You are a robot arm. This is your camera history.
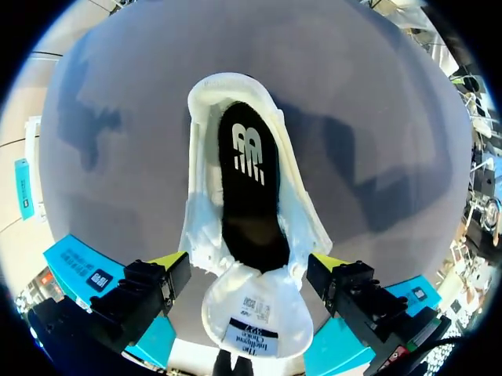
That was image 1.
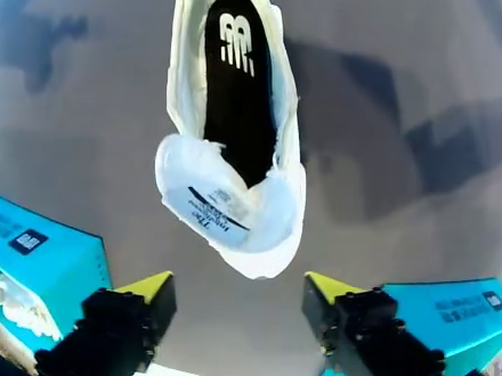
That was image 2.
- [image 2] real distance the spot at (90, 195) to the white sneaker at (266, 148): 25 centimeters.
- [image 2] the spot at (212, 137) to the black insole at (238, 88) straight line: 5 centimeters.
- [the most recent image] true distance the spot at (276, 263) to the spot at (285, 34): 23 centimeters.
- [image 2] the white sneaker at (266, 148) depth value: 21 centimeters.
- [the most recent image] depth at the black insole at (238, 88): 19 centimeters.
